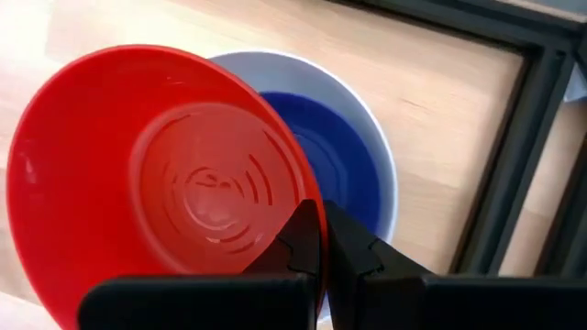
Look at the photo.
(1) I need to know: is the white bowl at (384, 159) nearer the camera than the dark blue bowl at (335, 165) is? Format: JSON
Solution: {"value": true}
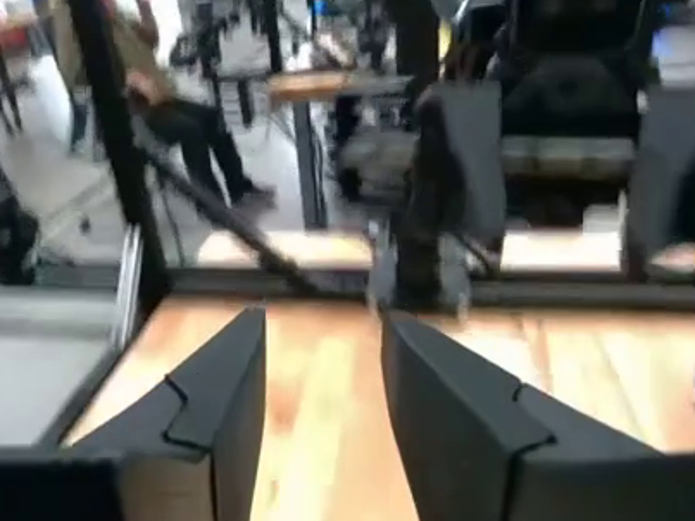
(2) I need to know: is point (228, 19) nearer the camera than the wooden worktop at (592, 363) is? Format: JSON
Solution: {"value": false}
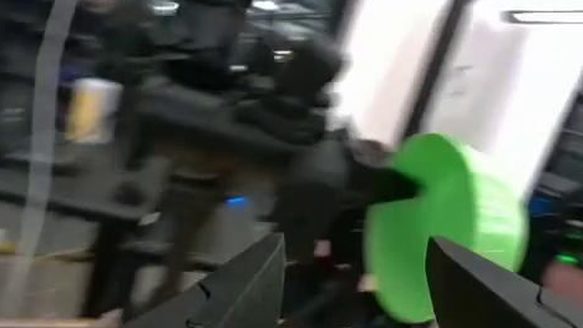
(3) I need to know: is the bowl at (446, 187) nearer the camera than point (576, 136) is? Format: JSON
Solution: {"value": true}
